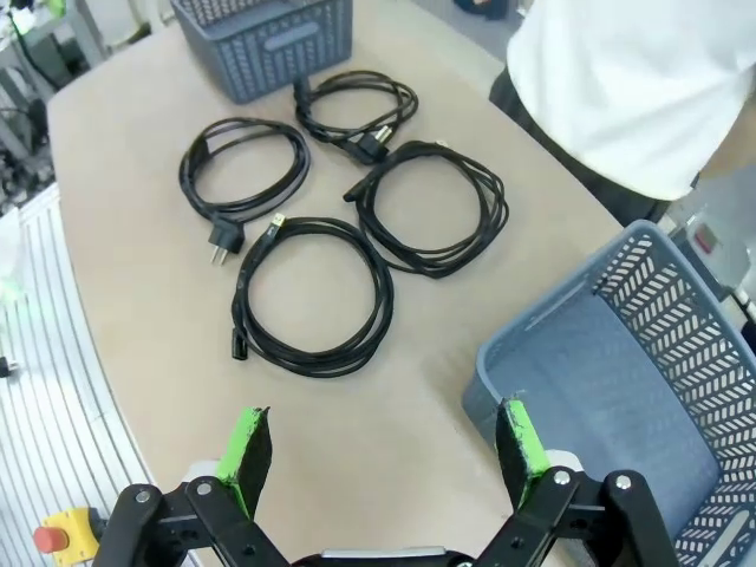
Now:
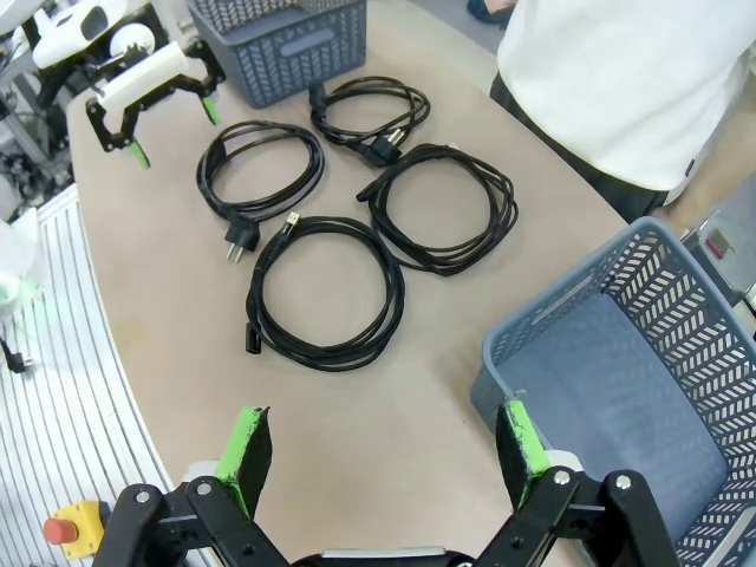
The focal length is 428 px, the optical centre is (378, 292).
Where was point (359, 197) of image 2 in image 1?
[346, 197]
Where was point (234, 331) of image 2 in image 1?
[219, 337]
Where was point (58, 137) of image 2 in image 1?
[40, 132]
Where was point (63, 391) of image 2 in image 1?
[48, 396]
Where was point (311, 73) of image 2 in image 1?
[295, 68]
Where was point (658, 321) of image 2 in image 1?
[651, 325]
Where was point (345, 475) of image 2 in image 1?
[336, 483]
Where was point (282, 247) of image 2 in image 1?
[268, 249]
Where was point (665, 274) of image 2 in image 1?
[659, 278]
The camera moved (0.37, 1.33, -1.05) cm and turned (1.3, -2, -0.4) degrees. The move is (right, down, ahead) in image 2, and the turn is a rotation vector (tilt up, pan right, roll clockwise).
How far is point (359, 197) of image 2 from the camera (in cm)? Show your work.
Same point in image 1: (346, 197)
Lens distortion: small
Without the rotation = (346, 197) rotated by (-1.3, 2, 0.4) degrees = (362, 207)
Disparity in y = 207 - 197 = 10 px
Pixels from centre = 207 - 292 = -85 px
Depth = (focal length * move down - pixels from centre * move ahead) / disparity = (428 * 1.33 - (-85) * (-1.05)) / 10 = (569.24 - 89.25) / 10 = 479.99 / 10 = 48.0 cm
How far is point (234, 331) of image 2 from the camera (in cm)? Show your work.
Same point in image 1: (219, 337)
Lens distortion: too large to triangulate
Depth by eye ≈ 43.2 cm
